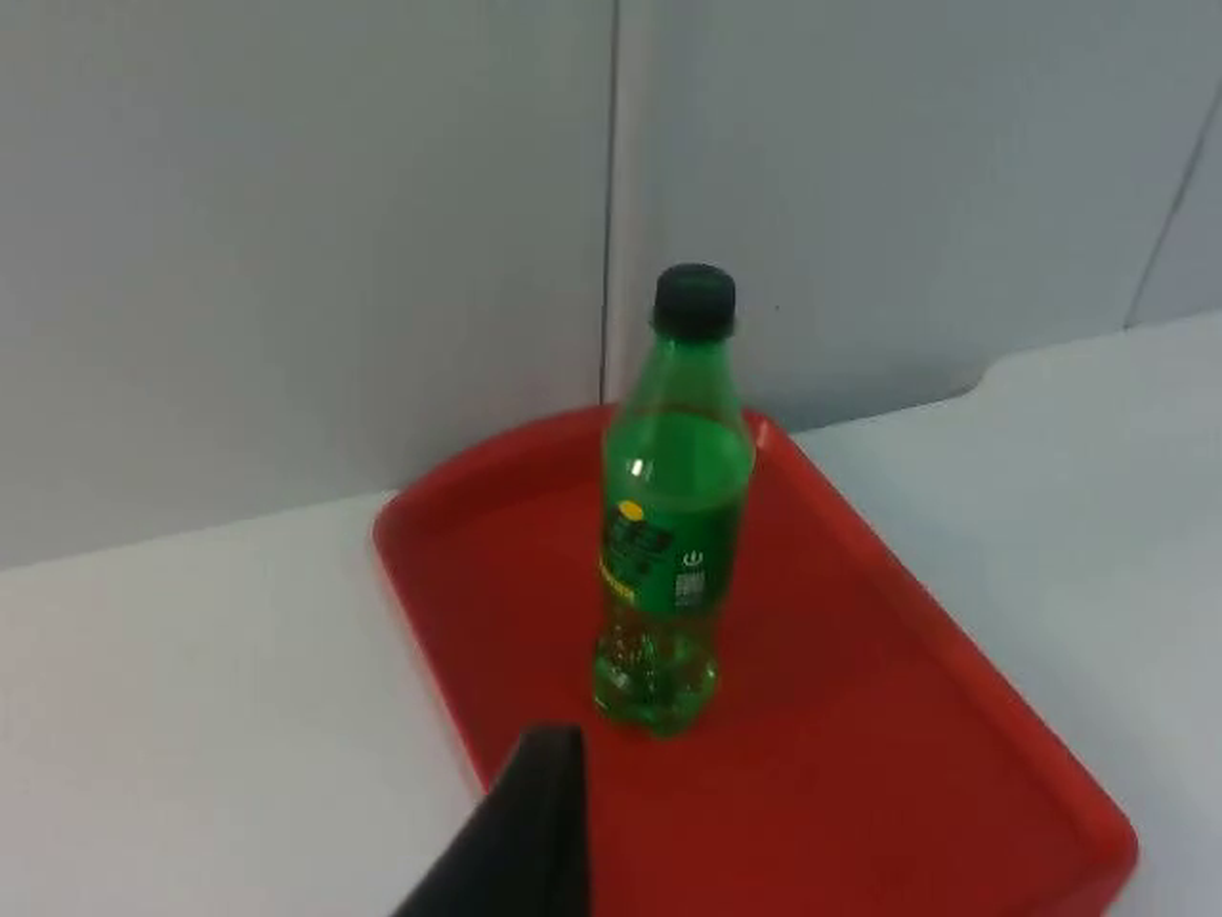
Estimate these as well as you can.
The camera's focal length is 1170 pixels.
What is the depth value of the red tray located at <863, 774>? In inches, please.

21.7in

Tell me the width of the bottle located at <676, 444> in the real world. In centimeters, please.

5.6cm

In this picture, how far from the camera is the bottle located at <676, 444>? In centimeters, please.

44.6cm

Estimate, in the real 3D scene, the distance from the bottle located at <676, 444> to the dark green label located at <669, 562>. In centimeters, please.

5.3cm

